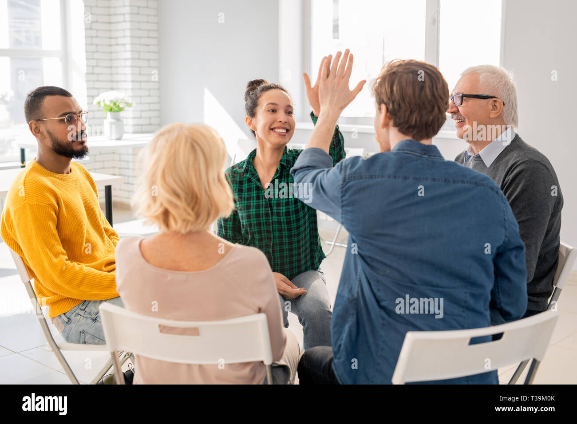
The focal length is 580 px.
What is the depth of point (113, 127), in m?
6.355
